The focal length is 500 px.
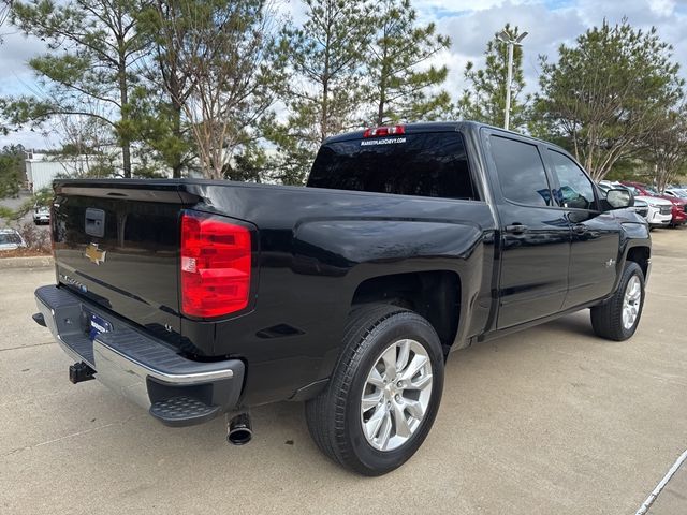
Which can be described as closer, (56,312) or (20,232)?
(56,312)

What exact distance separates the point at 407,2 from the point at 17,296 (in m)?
12.0

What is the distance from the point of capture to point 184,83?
10.7m

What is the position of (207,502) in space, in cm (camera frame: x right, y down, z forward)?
(-64, 116, 239)

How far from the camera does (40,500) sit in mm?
2373

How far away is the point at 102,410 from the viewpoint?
3.28 metres

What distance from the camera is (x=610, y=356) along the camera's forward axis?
15.1 feet

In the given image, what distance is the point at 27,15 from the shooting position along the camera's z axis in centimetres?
1166

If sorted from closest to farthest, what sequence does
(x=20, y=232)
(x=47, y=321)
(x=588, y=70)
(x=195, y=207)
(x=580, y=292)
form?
1. (x=195, y=207)
2. (x=47, y=321)
3. (x=580, y=292)
4. (x=20, y=232)
5. (x=588, y=70)

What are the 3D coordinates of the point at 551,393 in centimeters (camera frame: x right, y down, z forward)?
(154, 101, 374)

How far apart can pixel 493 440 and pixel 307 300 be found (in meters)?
1.61

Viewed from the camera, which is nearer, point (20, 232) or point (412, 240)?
point (412, 240)

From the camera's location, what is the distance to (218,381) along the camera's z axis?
6.49ft

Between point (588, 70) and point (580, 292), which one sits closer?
point (580, 292)

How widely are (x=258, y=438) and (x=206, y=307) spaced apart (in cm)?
135

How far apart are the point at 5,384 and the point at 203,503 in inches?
86.5

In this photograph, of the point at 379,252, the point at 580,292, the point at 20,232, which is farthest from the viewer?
the point at 20,232

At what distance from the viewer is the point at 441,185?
3.46m

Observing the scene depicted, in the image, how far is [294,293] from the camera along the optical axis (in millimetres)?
2158

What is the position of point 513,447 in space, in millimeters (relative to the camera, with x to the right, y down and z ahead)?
(992, 1111, 2939)

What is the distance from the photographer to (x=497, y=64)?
17328mm

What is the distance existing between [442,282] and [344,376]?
948 mm

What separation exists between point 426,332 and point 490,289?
71 cm
